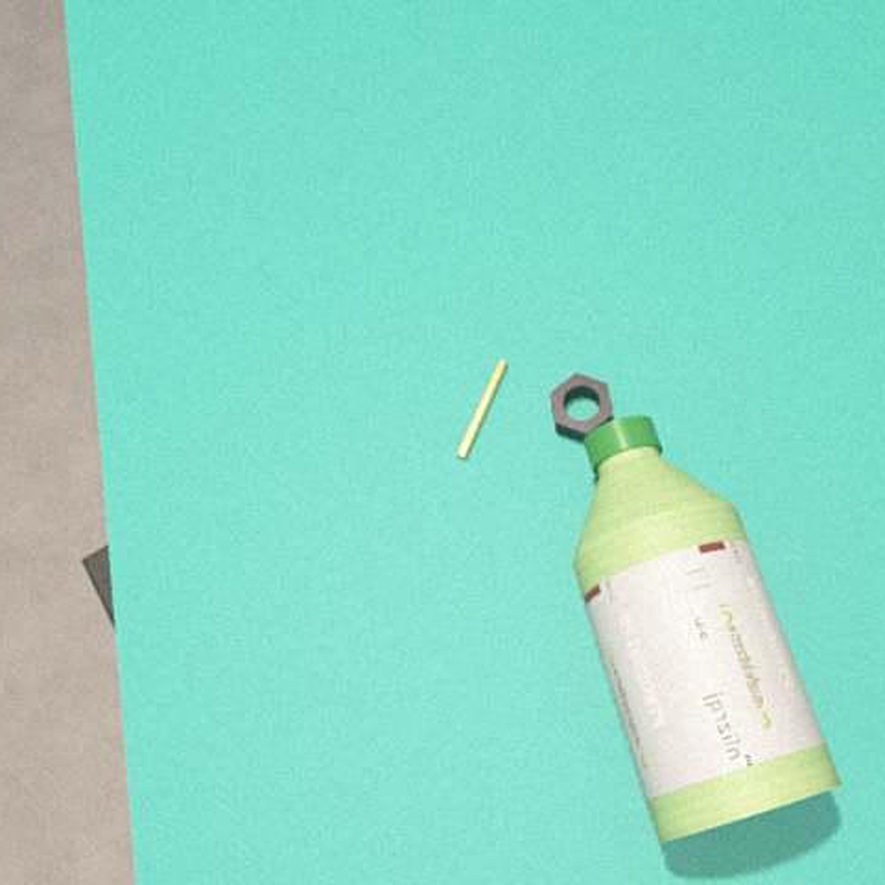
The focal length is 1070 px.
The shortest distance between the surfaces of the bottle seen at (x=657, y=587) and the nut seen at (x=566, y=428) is 13mm.
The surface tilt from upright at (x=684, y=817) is 42 degrees.
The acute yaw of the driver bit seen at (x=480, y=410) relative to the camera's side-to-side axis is 67 degrees.
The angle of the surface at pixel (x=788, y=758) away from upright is 66 degrees.
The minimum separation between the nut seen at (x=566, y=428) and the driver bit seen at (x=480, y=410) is 25mm.
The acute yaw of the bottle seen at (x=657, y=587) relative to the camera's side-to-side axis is 75 degrees.
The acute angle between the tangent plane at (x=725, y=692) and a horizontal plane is 1 degree.
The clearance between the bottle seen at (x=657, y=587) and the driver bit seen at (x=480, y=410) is 57mm.
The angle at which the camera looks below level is 68 degrees.
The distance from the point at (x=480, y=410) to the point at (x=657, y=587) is 135mm.
